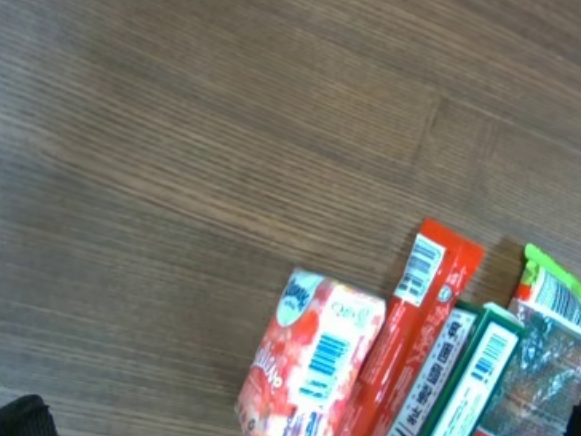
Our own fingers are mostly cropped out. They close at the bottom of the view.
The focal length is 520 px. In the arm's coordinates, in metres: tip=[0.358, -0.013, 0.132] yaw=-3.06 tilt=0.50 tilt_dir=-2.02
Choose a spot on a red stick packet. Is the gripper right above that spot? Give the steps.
Red stick packet: pixel (446, 257)
Where the gripper would land: (227, 305)
Offset right in the image: about 0.105 m
Offset up in the image: about 0.021 m
Image right, in the arm's axes = (cos(yaw), sin(yaw)) = (cos(-3.06), sin(-3.06)) = (-0.997, -0.082)
Image up, in the arm's axes = (-sin(yaw), cos(yaw)) = (0.082, -0.997)
Move = offset right * image right + offset up * image up = 0.105 * (-0.997, -0.082) + 0.021 * (0.082, -0.997) = (-0.103, -0.030) m
New position = tip + move = (0.358, -0.013) + (-0.103, -0.030) = (0.255, -0.043) m
Length of the move = sqrt((-0.103)^2 + (-0.030)^2) = 0.107 m
Lined up (within 0.02 m)? 0.107 >= 0.02, so no
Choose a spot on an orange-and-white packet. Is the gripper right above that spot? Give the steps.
Orange-and-white packet: pixel (329, 317)
Where the gripper would land: (227, 305)
Offset right in the image: about 0.031 m
Offset up in the image: about 0.002 m
Image right, in the arm's axes = (cos(yaw), sin(yaw)) = (cos(-3.06), sin(-3.06)) = (-0.997, -0.082)
Image up, in the arm's axes = (-sin(yaw), cos(yaw)) = (0.082, -0.997)
Move = offset right * image right + offset up * image up = 0.031 * (-0.997, -0.082) + 0.002 * (0.082, -0.997) = (-0.031, -0.005) m
New position = tip + move = (0.358, -0.013) + (-0.031, -0.005) = (0.327, -0.018) m
Length of the move = sqrt((-0.031)^2 + (-0.005)^2) = 0.031 m
Lined up (within 0.02 m)? 0.031 >= 0.02, so no
